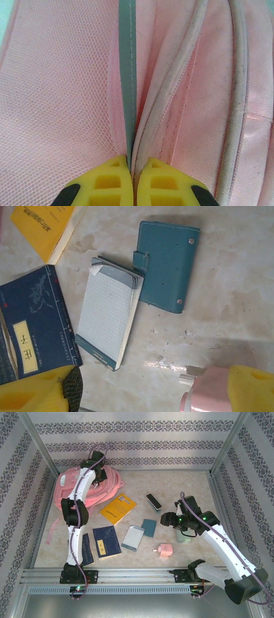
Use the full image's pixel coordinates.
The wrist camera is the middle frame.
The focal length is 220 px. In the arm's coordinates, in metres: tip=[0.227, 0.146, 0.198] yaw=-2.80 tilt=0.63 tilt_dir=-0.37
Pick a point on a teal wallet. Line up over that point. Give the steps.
Teal wallet: at (167, 264)
Where the gripper would land: (231, 314)
Offset right in the image ~ -0.073 m
Offset up in the image ~ 0.060 m
Image right, in the arm's axes = (cos(yaw), sin(yaw)) = (cos(-2.80), sin(-2.80)) = (-0.942, -0.335)
Image up, in the arm's axes = (-sin(yaw), cos(yaw)) = (0.335, -0.942)
Move = offset right * image right + offset up * image up = -0.073 * (-0.942, -0.335) + 0.060 * (0.335, -0.942) = (0.089, -0.032) m
New position = tip + move = (0.227, 0.146) + (0.089, -0.032) = (0.316, 0.114) m
Distance to move = sqrt(0.089**2 + (-0.032)**2) = 0.095 m
Lined up before moving (within 0.02 m)? 0.095 >= 0.02, so no
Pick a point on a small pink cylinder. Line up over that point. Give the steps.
Small pink cylinder: at (206, 400)
Where the gripper would land: (231, 314)
Offset right in the image ~ -0.008 m
Offset up in the image ~ -0.068 m
Image right, in the arm's axes = (cos(yaw), sin(yaw)) = (cos(-2.80), sin(-2.80)) = (-0.942, -0.335)
Image up, in the arm's axes = (-sin(yaw), cos(yaw)) = (0.335, -0.942)
Move = offset right * image right + offset up * image up = -0.008 * (-0.942, -0.335) + (-0.068) * (0.335, -0.942) = (-0.015, 0.067) m
New position = tip + move = (0.227, 0.146) + (-0.015, 0.067) = (0.212, 0.213) m
Distance to move = sqrt((-0.015)**2 + 0.067**2) = 0.069 m
Lined up before moving (within 0.02 m)? 0.069 >= 0.02, so no
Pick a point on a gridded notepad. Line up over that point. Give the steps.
Gridded notepad: at (107, 312)
Where the gripper would land: (231, 314)
Offset right in the image ~ -0.171 m
Offset up in the image ~ -0.006 m
Image right, in the arm's axes = (cos(yaw), sin(yaw)) = (cos(-2.80), sin(-2.80)) = (-0.942, -0.335)
Image up, in the arm's axes = (-sin(yaw), cos(yaw)) = (0.335, -0.942)
Move = offset right * image right + offset up * image up = -0.171 * (-0.942, -0.335) + (-0.006) * (0.335, -0.942) = (0.159, 0.063) m
New position = tip + move = (0.227, 0.146) + (0.159, 0.063) = (0.386, 0.209) m
Distance to move = sqrt(0.159**2 + 0.063**2) = 0.171 m
Lined up before moving (within 0.02 m)? 0.171 >= 0.02, so no
